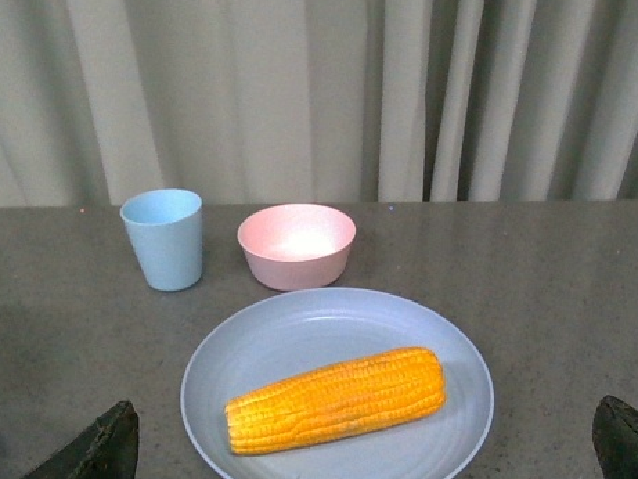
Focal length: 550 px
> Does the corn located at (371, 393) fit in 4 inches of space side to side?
Yes.
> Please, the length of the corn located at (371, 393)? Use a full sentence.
The overall length of the corn located at (371, 393) works out to 5.9 inches.
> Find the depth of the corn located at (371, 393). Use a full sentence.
From the viewpoint of this photo, the corn located at (371, 393) is 14.5 inches away.
